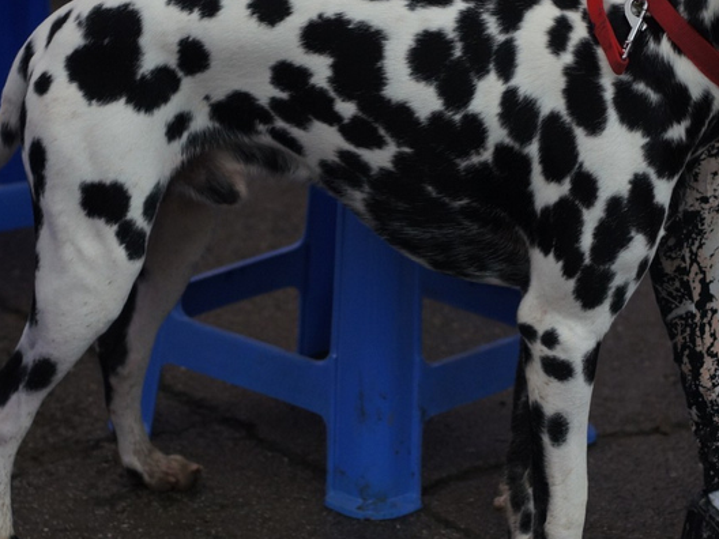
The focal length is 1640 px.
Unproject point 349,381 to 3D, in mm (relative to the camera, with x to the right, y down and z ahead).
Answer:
(-19, 215, 3156)

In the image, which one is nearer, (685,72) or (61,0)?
(685,72)

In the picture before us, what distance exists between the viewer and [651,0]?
2.49 meters

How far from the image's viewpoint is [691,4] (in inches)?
97.7

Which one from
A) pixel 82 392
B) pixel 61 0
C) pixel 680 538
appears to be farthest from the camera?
pixel 61 0

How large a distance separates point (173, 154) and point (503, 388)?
1.03 metres

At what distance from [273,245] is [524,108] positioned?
2250 mm

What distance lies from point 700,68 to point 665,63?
0.05 meters

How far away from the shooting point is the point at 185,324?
11.6 ft

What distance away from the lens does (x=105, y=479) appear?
3.36m

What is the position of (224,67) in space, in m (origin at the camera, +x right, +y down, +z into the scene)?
(-0.21, -0.32, 2.62)

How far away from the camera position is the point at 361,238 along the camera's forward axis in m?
3.05

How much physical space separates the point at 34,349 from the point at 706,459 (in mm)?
1170

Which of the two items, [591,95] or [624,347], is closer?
[591,95]

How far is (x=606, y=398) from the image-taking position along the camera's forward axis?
3.80m

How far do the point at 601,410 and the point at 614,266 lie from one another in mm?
1271

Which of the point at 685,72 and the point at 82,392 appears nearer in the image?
the point at 685,72

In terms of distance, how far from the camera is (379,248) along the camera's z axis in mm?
3043

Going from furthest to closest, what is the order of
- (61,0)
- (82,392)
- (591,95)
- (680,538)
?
(61,0)
(82,392)
(680,538)
(591,95)

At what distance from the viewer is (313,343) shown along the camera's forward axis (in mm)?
3795

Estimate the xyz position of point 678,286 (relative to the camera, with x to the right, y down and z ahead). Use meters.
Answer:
(0.55, 0.03, 2.80)

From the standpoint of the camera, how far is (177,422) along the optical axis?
3.65 m

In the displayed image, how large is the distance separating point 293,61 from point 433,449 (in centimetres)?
120
